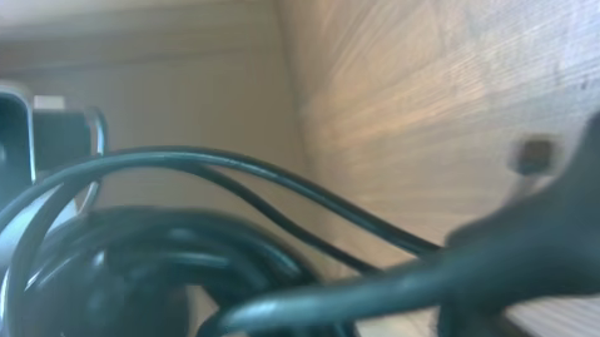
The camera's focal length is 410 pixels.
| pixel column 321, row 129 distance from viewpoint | 75.0 centimeters |
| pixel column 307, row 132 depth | 86.0 centimeters |
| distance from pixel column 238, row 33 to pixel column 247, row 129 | 21.6 centimeters |
